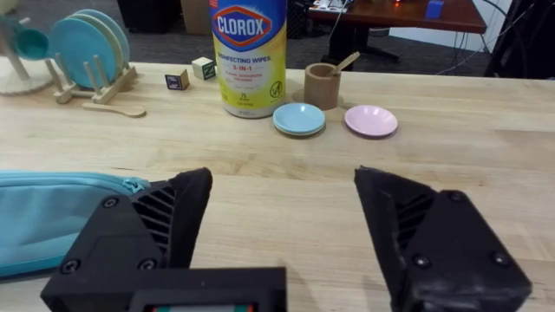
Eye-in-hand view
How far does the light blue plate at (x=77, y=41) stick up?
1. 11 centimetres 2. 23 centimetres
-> 1. 11 centimetres
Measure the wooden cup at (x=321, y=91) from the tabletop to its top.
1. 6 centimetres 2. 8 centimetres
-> 1. 6 centimetres
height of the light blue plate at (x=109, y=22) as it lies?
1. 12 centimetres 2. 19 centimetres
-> 1. 12 centimetres
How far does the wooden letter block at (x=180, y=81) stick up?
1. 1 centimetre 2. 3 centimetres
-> 2. 3 centimetres
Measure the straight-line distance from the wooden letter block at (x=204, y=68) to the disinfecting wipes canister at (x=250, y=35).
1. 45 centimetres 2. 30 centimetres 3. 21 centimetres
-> 3. 21 centimetres
